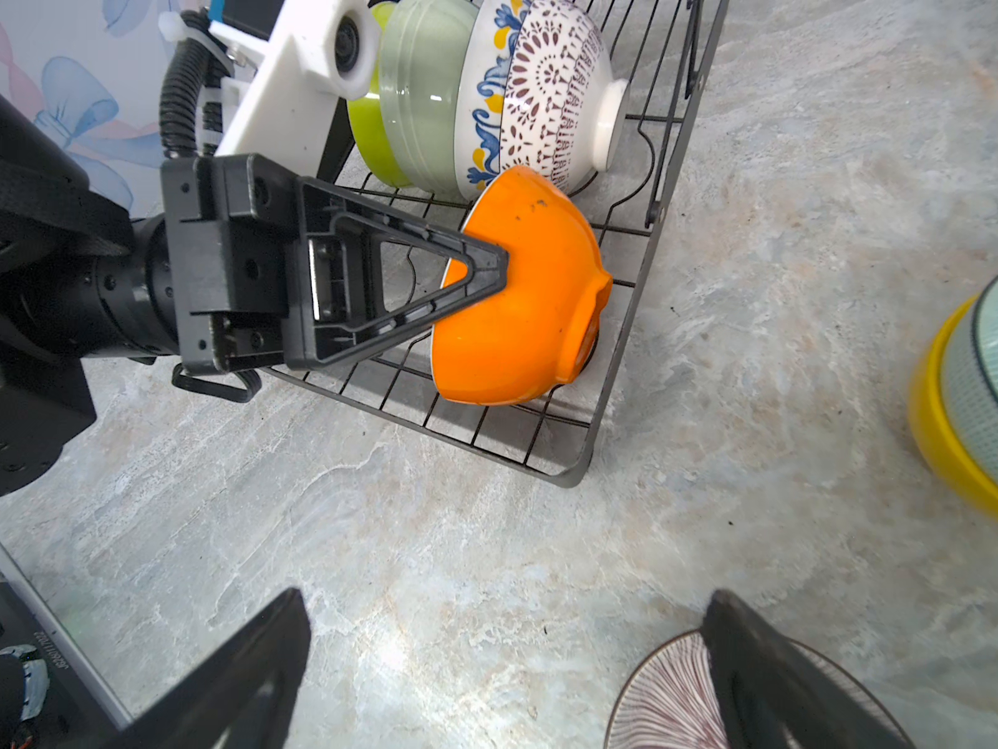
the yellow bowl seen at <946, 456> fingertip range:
8 inches
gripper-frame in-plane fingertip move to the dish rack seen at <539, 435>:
1 inch to the right / 3 inches down
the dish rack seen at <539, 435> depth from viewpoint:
11 inches
